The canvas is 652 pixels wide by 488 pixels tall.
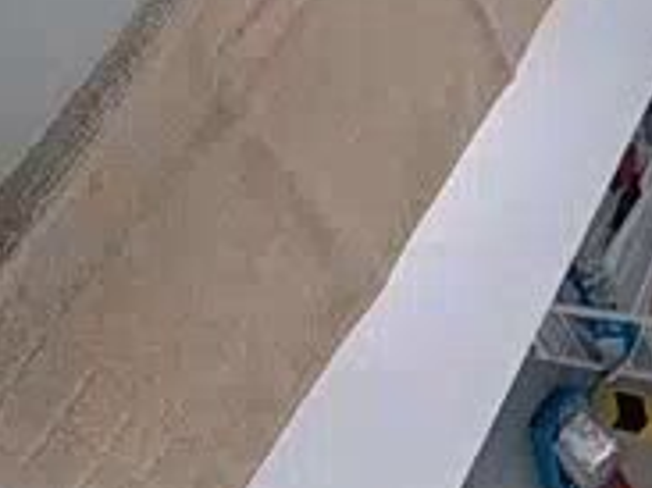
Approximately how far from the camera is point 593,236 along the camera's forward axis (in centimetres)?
214.8

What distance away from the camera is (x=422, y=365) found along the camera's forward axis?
51.6cm

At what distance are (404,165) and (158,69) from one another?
7.35 inches

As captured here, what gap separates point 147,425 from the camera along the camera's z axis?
14.39 inches

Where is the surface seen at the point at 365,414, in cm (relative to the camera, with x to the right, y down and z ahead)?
(2.3, 10.6, 48.0)

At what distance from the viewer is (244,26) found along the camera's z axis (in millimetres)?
392

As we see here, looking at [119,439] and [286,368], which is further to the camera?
[286,368]

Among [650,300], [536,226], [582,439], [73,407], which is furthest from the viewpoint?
[582,439]

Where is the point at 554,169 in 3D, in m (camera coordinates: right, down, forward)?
(0.172, -0.057, 0.617)

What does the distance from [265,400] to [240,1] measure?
0.685 ft

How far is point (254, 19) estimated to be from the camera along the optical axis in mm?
397

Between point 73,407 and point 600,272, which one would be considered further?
point 600,272

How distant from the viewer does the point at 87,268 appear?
0.338 meters

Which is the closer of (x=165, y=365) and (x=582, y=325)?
(x=165, y=365)

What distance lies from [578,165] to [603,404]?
2.039 meters

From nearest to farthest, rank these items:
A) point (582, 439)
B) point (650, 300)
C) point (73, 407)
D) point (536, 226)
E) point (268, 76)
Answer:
point (73, 407) < point (268, 76) < point (536, 226) < point (650, 300) < point (582, 439)

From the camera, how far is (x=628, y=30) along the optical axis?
68.7 cm

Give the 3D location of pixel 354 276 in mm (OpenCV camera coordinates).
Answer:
(15, 19, 462)

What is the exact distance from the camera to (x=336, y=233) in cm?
44.8

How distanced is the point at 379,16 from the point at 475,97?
10.6cm

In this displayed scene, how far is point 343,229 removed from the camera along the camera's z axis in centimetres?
45.3

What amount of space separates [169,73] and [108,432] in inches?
6.71

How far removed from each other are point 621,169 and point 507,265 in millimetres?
1732
